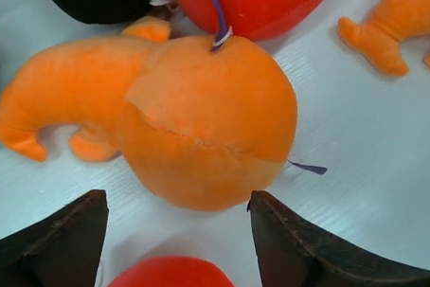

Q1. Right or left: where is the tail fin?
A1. right

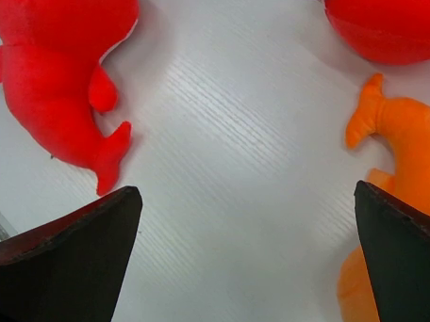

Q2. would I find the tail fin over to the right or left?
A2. left

